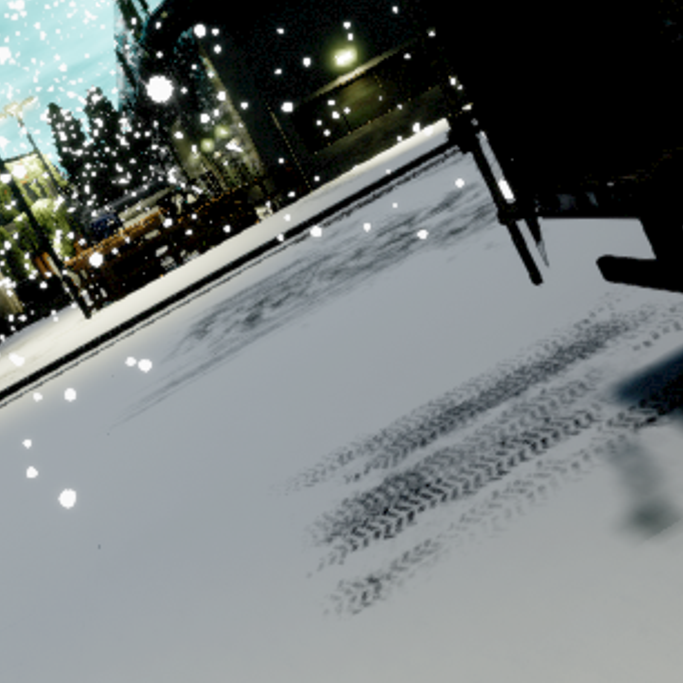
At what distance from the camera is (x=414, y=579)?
3.62m

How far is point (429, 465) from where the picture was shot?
451cm

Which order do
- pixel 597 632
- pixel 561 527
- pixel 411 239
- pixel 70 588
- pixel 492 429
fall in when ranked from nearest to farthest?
pixel 597 632 → pixel 561 527 → pixel 492 429 → pixel 70 588 → pixel 411 239

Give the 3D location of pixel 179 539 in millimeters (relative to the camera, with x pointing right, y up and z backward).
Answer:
(-1167, -1401, -5039)

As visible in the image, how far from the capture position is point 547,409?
4.53 meters

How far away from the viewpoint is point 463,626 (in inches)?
127

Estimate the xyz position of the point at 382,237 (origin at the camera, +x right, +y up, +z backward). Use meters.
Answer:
(0.58, 1.65, -11.49)

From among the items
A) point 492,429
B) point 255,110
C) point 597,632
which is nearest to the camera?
point 597,632

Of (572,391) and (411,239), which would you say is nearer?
(572,391)

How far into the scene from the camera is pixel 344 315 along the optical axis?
27.5ft

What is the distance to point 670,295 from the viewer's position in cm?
520

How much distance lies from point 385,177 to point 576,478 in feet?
43.3

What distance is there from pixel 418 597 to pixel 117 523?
126 inches

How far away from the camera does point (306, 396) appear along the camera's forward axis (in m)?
6.56

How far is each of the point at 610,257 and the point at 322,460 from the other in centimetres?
232

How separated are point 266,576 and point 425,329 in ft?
10.6

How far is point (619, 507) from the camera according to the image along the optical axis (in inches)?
138

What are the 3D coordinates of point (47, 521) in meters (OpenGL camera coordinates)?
(-2.83, -1.74, -6.59)

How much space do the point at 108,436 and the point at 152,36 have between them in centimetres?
1582

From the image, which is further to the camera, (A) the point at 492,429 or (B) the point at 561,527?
(A) the point at 492,429

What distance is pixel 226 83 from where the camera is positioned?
20.8 metres

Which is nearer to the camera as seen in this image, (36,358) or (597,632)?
(597,632)

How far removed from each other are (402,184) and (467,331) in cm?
1007
